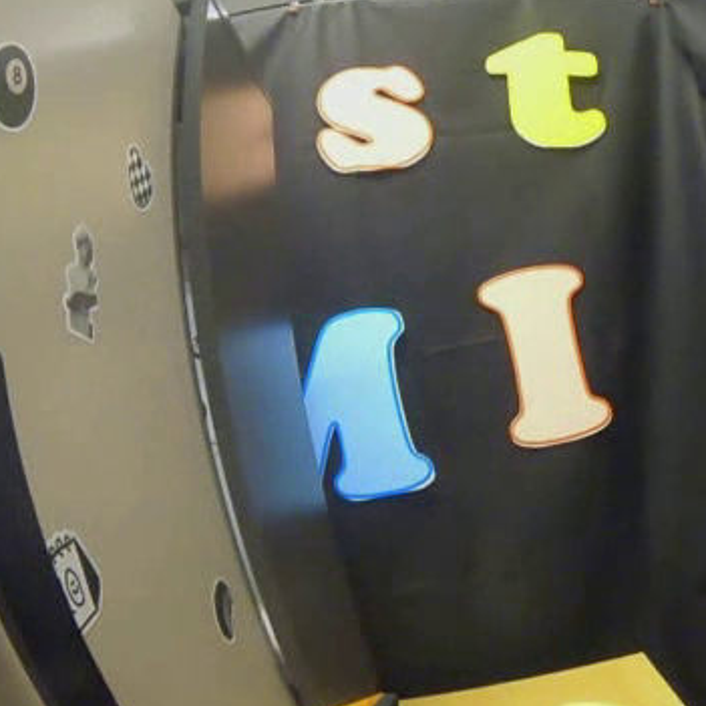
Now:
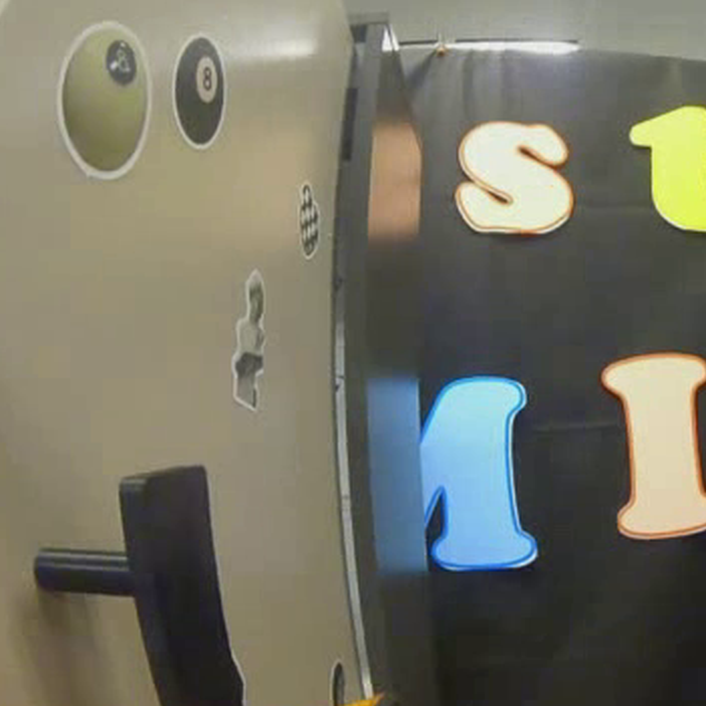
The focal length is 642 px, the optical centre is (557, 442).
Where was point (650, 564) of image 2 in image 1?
[549, 471]
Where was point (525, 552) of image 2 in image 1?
[423, 474]
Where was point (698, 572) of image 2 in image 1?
[598, 474]
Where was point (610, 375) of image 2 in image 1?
[485, 292]
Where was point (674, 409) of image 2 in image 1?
[552, 318]
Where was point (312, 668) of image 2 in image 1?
[188, 584]
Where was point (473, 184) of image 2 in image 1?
[332, 129]
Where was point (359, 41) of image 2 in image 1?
[184, 15]
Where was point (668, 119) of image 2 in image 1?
[523, 47]
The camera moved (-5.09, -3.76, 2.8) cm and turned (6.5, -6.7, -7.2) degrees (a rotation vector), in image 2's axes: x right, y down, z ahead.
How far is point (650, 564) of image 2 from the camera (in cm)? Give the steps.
In image 1: (549, 471)
Lens distortion: too large to triangulate
Estimated depth ≈ 92.9 cm
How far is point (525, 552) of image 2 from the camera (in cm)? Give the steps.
In image 1: (423, 474)
Lens distortion: too large to triangulate
Estimated depth ≈ 90.1 cm
